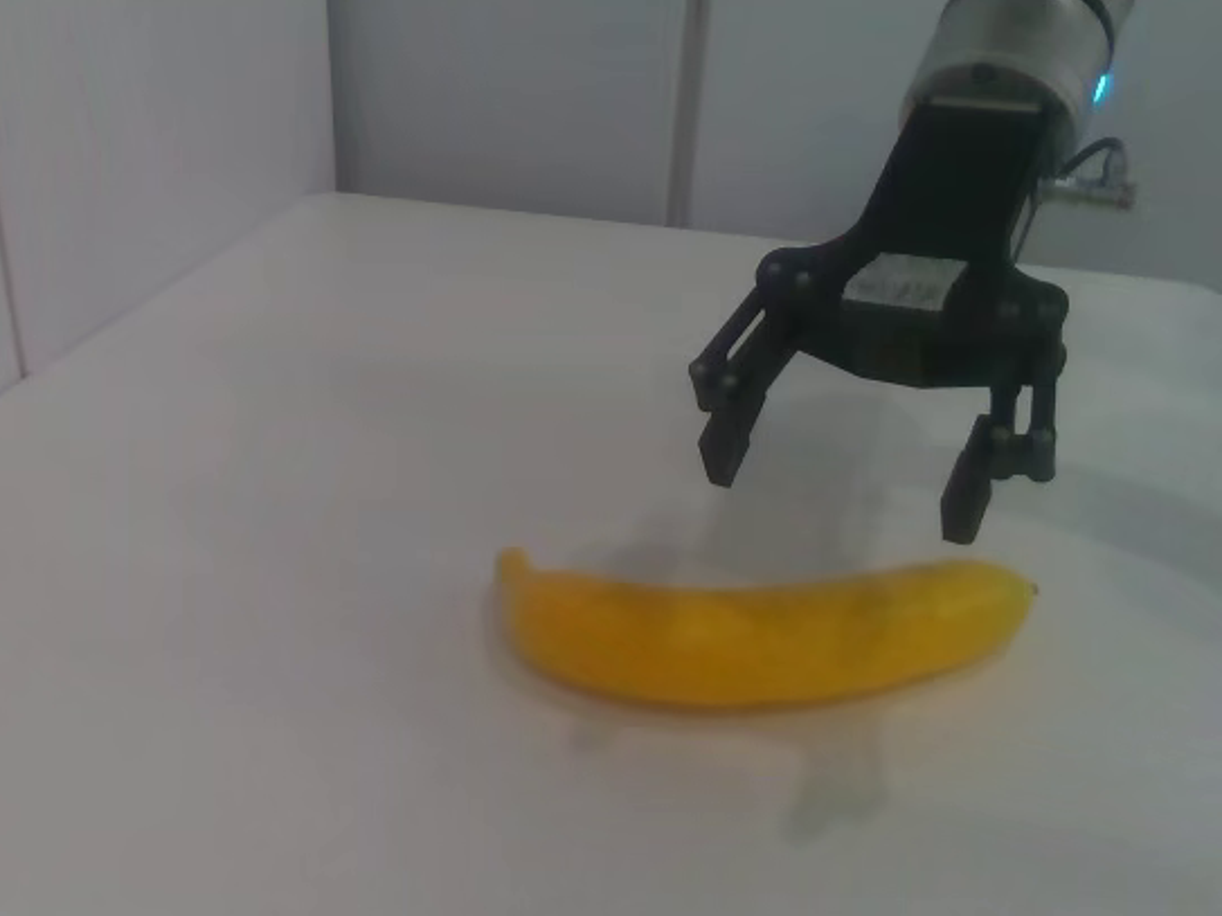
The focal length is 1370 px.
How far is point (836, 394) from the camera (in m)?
0.65
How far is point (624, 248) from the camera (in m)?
0.83
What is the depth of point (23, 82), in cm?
60.2
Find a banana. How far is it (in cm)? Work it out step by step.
Position in the image: (761, 635)
Opposite edges: (501, 628), (1010, 641)
Size in the image = sqrt((1010 - 501)^2 + (641 - 628)^2) = 509 px
Real size: about 17.0 cm
Distance from the camera = focal length * real size / size in the image = 1370 * 17.0 / 509 = 45.8 cm
